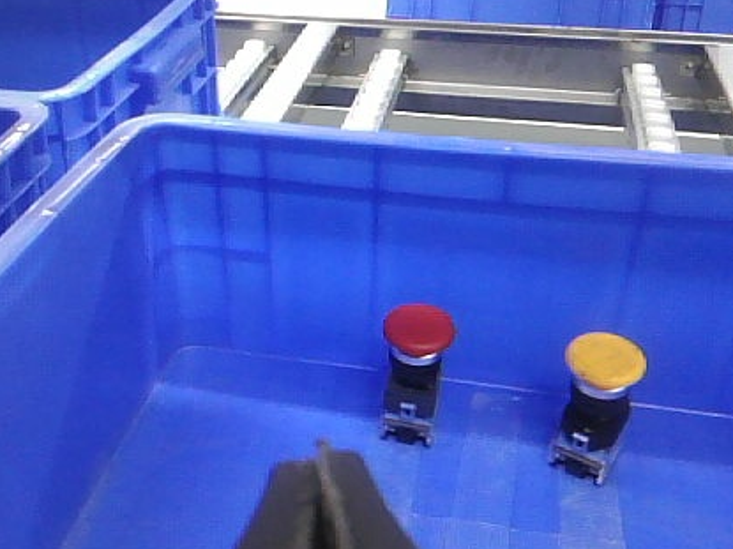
(1) Need depth of point (723, 69) from the camera. Give it in cm. Return JSON.
Solution: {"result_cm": 107.0}
(2) Find the distance between point (96, 413) and point (391, 406). Give it in cm. Return JSON.
Solution: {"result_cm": 15.6}
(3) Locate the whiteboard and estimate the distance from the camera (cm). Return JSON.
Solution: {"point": null, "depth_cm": null}
(4) Find any box and give the pixel. Return JSON.
Solution: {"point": [272, 235]}
(5) Where in the image can you see a yellow button? Return JSON.
Solution: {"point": [606, 360]}
(6) Quick one: depth of the red button (cm)? Return JSON.
Solution: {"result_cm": 44.7}
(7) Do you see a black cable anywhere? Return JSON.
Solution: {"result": false}
